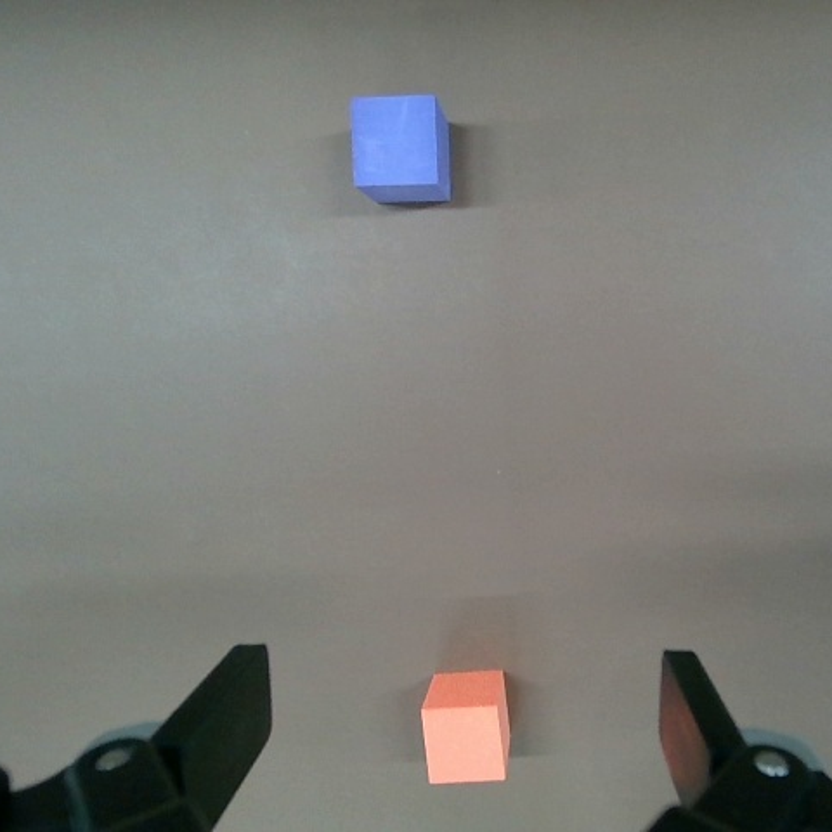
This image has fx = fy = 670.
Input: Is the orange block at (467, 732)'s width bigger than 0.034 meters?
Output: yep
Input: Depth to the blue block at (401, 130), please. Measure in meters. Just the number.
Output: 0.461
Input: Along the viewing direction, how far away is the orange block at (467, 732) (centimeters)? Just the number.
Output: 51.7
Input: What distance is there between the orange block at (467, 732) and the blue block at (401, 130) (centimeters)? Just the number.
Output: 44.7
